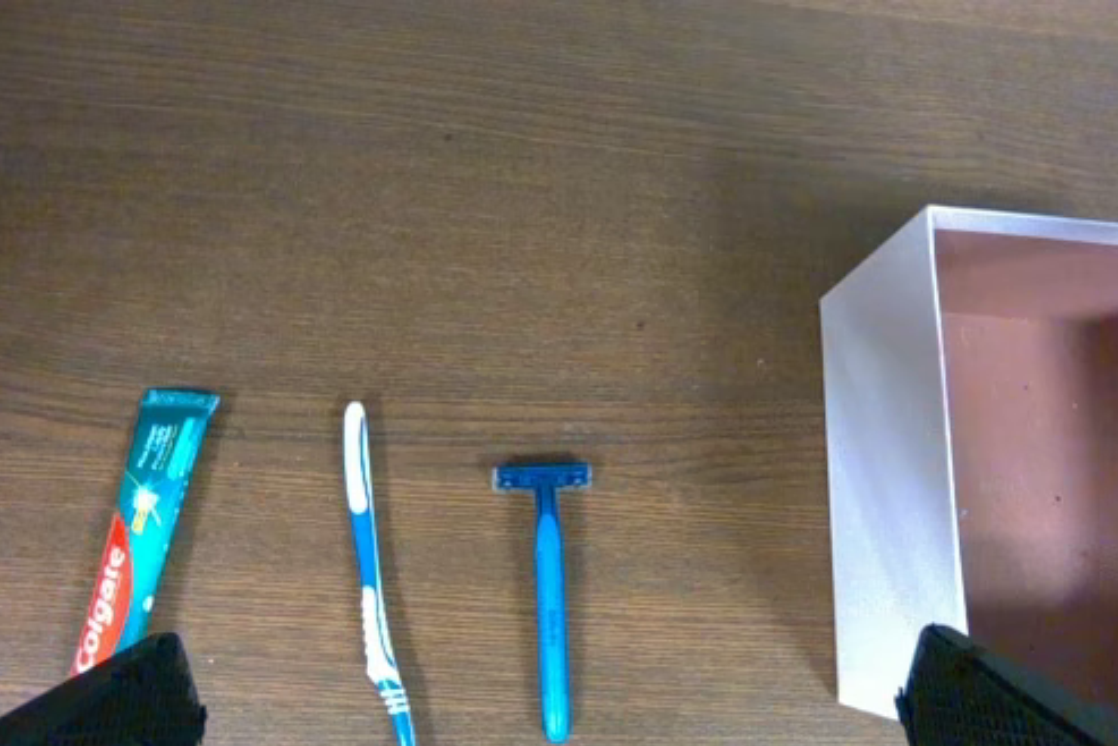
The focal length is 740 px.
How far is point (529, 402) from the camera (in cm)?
34.0
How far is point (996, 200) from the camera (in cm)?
39.4
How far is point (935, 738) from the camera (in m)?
0.09
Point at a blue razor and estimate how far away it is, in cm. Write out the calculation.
Position in the image: (518, 477)
Edge pixels: (541, 465), (541, 722)
Size in the image = 722 - 465 = 257 px
Real size: about 10.5 cm
Depth = focal length * real size / size in the image = 740 * 10.5 / 257 = 30.2 cm
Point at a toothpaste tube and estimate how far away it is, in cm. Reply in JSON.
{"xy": [175, 416], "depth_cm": 31.2}
